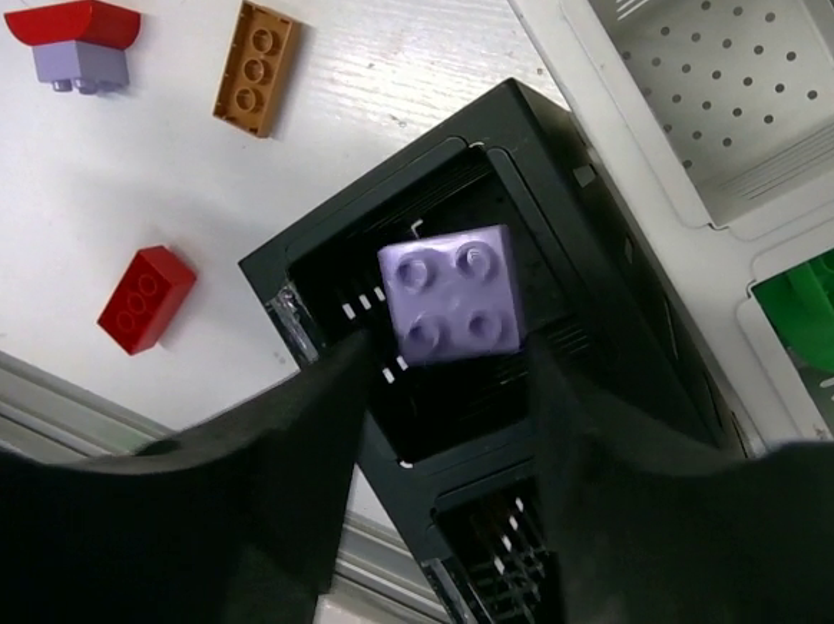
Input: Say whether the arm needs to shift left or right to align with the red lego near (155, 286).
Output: From what I can see, left.
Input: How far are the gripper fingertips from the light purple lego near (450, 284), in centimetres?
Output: My estimate: 1.7 cm.
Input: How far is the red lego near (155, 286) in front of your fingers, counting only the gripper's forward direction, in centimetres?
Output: 12.7 cm from the fingertips.
